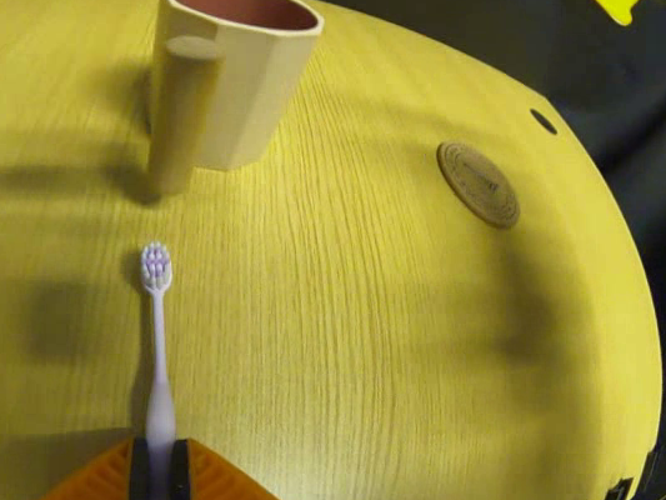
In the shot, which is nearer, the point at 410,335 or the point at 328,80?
the point at 410,335

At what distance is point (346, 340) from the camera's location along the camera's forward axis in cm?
19.0

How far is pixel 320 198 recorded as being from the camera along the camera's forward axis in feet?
0.76

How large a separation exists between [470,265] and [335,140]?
0.13 m

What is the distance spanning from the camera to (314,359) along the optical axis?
177 millimetres

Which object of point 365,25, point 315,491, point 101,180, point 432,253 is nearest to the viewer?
point 315,491

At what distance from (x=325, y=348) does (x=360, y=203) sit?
0.10 meters

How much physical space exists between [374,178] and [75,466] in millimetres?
245

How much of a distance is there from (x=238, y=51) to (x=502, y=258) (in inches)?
9.47

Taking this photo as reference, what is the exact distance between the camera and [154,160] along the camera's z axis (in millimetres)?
152

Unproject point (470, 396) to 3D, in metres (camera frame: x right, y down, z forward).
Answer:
(0.087, 0.089, 0.210)

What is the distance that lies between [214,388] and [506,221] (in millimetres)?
272

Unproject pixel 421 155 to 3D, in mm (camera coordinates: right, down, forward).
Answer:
(75, -82, 308)

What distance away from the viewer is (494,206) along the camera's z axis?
1.035 feet

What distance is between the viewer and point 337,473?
0.15 m

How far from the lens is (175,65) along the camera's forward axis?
0.350 feet

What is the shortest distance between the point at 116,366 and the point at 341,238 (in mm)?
138

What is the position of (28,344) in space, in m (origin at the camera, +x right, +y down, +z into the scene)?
(-0.116, 0.043, 0.119)

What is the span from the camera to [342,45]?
377 mm

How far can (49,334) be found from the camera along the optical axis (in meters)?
0.12

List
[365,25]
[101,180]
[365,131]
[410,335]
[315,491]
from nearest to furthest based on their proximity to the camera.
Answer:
[315,491]
[101,180]
[410,335]
[365,131]
[365,25]

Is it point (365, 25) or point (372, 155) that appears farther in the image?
point (365, 25)

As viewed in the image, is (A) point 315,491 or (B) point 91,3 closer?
(A) point 315,491
